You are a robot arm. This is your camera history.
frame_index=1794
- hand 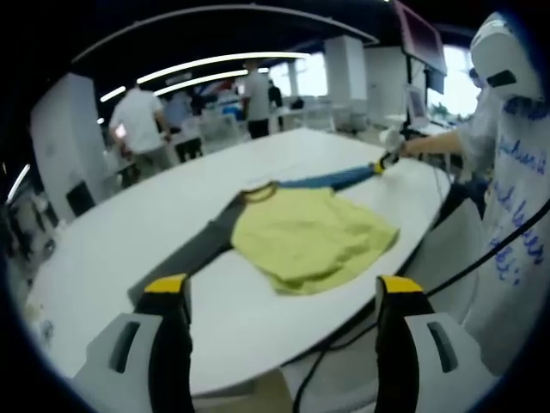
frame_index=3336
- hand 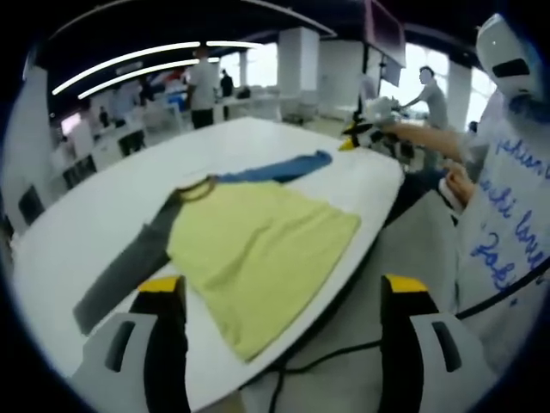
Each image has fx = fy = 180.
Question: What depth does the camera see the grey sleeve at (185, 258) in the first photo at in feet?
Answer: 1.3 ft

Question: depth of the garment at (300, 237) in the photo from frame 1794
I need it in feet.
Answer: 1.3 ft

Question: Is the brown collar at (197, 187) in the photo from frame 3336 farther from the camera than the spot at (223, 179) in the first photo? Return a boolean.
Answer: false

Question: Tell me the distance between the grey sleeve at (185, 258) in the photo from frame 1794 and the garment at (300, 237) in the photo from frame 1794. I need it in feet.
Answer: 0.9 ft

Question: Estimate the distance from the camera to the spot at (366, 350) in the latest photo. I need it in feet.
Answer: 0.6 ft

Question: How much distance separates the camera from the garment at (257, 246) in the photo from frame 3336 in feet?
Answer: 1.1 ft

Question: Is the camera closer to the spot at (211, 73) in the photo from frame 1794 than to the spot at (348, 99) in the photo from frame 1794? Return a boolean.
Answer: false

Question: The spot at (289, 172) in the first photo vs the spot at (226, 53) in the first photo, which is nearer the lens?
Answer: the spot at (289, 172) in the first photo

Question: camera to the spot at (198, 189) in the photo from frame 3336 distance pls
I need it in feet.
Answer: 1.6 ft

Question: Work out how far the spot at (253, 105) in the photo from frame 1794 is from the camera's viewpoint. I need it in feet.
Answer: 6.5 ft

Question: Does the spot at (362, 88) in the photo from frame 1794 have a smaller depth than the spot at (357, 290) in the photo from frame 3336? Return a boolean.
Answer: false

